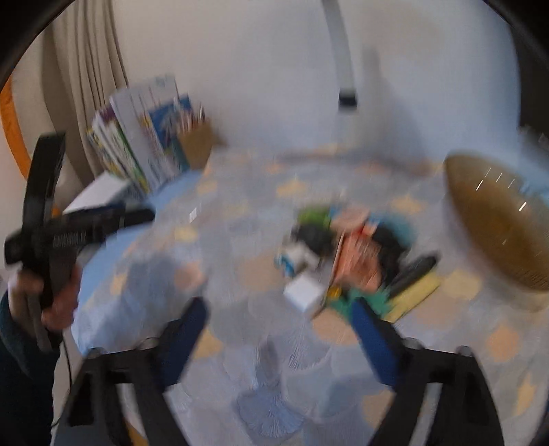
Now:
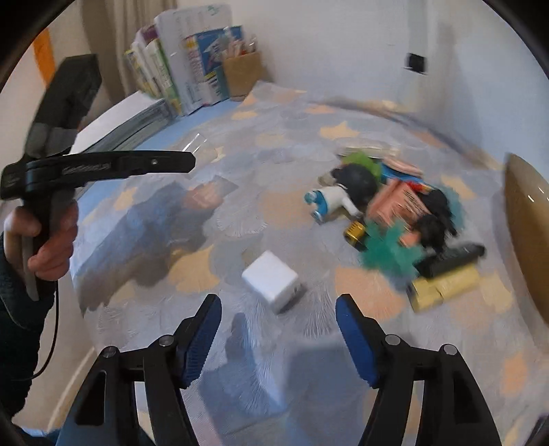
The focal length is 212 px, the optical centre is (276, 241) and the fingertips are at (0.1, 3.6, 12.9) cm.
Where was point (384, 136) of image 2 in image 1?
[332, 182]
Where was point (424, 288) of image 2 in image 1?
[390, 307]
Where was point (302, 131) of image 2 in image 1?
[262, 195]
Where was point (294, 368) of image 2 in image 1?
[297, 396]
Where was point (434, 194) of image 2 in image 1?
[381, 228]
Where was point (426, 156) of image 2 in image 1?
[372, 189]
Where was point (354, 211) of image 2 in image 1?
[315, 264]
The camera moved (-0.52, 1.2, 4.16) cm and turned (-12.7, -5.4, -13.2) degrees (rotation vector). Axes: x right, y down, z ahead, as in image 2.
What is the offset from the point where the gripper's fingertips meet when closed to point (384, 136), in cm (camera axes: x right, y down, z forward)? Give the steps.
Same point in image 1: (332, 182)
Lens distortion: too large to triangulate
Estimated depth ≈ 23.3 cm
Right of the camera ≈ 14.6 cm
Down from the camera ≈ -14.1 cm
Offset = (right, down, depth) - fingertips = (14.6, -14.1, 23.3) - (0.1, 3.6, 12.9) = (14.5, -17.7, 10.4) cm
Between the fingers? no
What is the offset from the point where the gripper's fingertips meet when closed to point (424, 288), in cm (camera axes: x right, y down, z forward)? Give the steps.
Same point in image 1: (390, 307)
Lens distortion: too large to triangulate
Estimated depth ≈ 12.2 cm
Right of the camera ≈ 10.7 cm
Down from the camera ≈ 3.4 cm
Offset = (right, down, depth) - fingertips = (10.7, 3.4, 12.2) - (0.1, 3.6, 12.9) = (10.6, -0.2, -0.7) cm
Between the fingers? no
